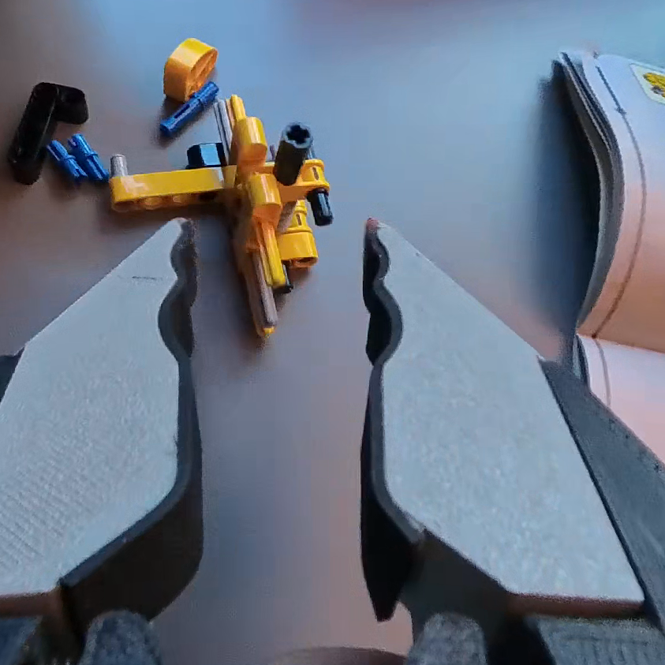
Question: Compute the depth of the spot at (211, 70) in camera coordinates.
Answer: 20.1 cm

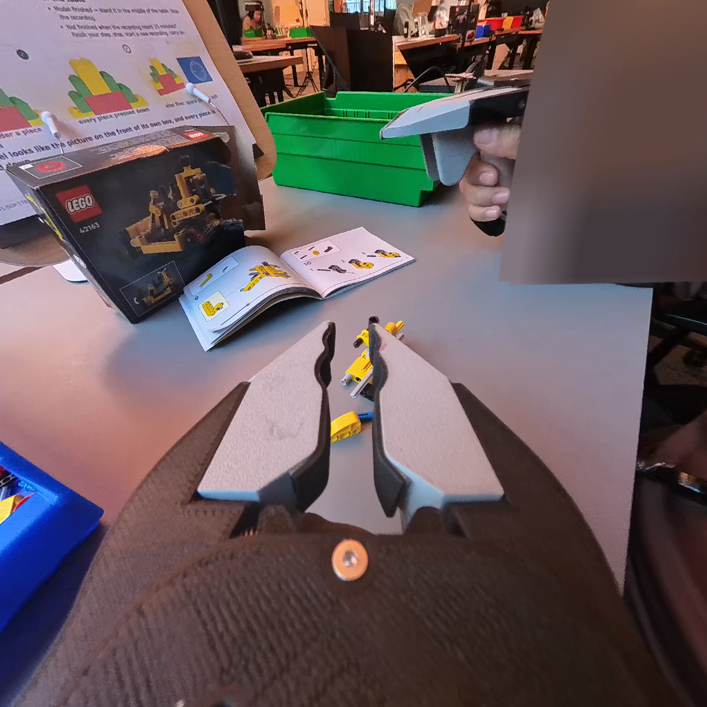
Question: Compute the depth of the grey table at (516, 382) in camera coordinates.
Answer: 21.6 cm

